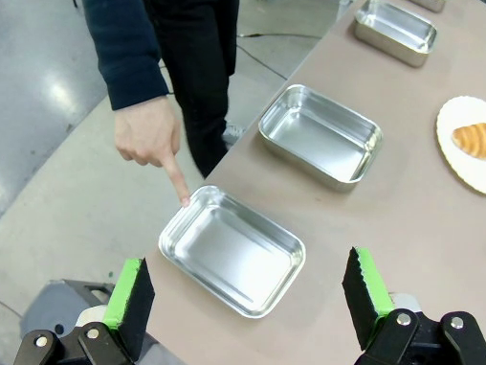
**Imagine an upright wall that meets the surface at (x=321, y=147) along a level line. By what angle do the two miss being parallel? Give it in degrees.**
90 degrees.

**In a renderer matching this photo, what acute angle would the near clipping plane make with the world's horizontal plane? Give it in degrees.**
25 degrees.

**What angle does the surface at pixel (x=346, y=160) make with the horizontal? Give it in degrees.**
0 degrees.

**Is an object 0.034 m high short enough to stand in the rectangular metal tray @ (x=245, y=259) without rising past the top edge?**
Yes.

